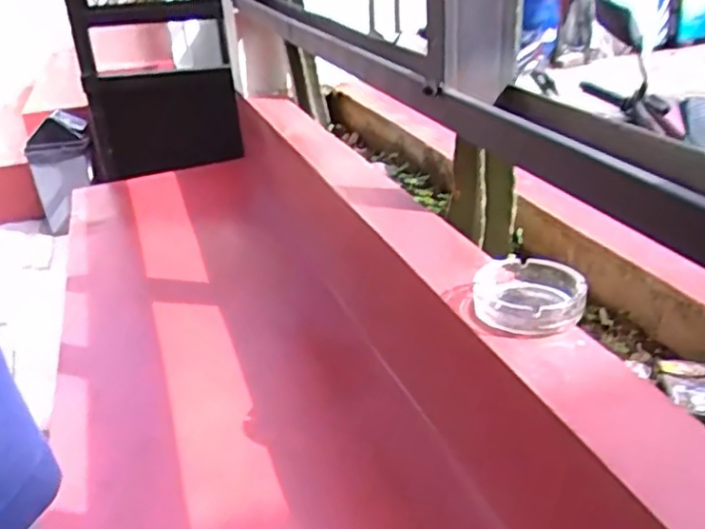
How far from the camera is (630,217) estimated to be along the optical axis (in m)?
0.395

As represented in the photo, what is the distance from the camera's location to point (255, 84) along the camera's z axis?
1.711 m

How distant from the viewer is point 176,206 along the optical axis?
5.477ft

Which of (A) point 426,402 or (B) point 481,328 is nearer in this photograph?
(B) point 481,328

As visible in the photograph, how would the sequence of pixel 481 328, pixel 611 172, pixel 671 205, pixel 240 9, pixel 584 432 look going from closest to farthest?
pixel 671 205 < pixel 611 172 < pixel 584 432 < pixel 481 328 < pixel 240 9

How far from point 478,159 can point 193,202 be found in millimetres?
1163

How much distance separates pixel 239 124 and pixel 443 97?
1.227 m

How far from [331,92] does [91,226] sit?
0.682m

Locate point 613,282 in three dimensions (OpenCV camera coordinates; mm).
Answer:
(300, 20, 760)

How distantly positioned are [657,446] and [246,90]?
1.459 m

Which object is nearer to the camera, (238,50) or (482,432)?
(482,432)

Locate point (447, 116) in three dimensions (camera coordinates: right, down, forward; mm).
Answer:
(90, -139, 624)

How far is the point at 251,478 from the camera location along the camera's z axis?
779 mm

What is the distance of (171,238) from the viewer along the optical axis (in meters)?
1.516

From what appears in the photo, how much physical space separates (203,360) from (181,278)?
32.9 cm

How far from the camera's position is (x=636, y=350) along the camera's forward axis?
691mm

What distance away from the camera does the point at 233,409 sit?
877 millimetres

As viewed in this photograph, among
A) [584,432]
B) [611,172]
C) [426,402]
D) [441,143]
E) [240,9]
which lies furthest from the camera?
[240,9]

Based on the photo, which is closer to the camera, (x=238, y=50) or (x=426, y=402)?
(x=426, y=402)

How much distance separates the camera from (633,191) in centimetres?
38.1

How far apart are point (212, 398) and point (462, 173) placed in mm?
463

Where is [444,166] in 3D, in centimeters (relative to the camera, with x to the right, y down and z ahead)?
(16.0, -17.0, 115.1)

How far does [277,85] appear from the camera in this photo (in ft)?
5.613
